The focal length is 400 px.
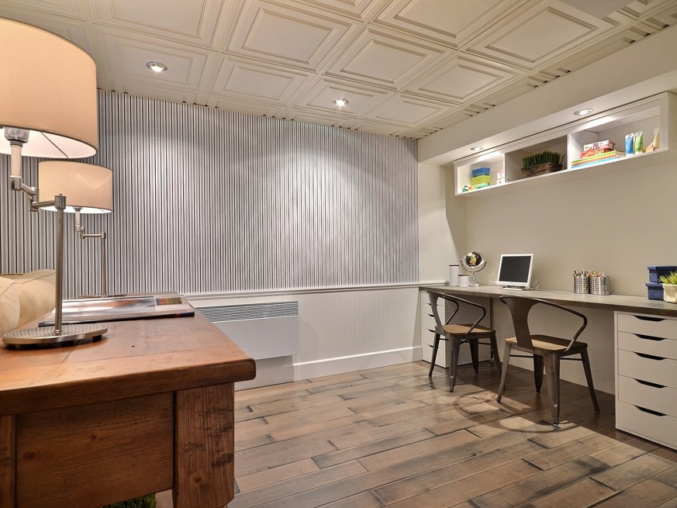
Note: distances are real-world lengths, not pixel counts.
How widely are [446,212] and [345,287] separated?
1566 millimetres

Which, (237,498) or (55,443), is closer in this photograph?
(55,443)

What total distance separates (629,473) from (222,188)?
3.44 m

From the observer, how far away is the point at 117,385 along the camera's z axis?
2.27 ft

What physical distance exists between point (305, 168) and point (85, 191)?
6.84ft

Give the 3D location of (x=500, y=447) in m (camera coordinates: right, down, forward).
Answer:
(0.95, 1.13, 2.35)

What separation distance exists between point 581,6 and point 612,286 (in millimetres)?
2194

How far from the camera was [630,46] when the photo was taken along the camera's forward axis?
2.50 m

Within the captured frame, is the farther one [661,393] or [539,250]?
[539,250]

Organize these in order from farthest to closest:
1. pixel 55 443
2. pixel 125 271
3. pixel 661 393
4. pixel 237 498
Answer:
pixel 125 271 → pixel 661 393 → pixel 237 498 → pixel 55 443

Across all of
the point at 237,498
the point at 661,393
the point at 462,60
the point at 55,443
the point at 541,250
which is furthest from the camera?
the point at 541,250

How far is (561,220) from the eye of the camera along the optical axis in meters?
3.67

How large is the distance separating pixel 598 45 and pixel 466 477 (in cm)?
269

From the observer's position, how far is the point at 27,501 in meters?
0.66

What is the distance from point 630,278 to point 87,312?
3.59 metres

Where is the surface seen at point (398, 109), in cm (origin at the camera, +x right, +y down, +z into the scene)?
(55, -131, 365)

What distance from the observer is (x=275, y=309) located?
3.74m

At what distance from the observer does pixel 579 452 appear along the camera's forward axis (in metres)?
2.26

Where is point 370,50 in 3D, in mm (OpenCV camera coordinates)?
(208, -1319, 2617)

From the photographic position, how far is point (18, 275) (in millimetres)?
2224

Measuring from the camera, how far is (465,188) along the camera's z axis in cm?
447

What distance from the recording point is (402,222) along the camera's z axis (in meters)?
4.47

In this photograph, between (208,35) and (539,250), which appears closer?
(208,35)
